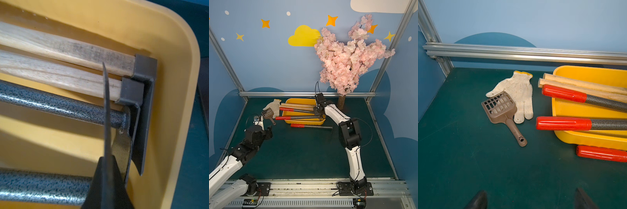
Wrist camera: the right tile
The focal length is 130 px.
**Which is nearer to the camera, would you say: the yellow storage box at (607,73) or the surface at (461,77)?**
the yellow storage box at (607,73)

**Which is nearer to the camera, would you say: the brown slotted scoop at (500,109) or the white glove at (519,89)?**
the brown slotted scoop

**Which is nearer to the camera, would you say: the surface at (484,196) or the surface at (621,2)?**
the surface at (484,196)

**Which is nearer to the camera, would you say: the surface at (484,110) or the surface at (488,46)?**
the surface at (484,110)

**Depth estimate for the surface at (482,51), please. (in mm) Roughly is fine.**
464 millimeters

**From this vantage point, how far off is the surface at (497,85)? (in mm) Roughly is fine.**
453 millimeters

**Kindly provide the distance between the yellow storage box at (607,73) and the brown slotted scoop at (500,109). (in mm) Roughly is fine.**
349 millimeters

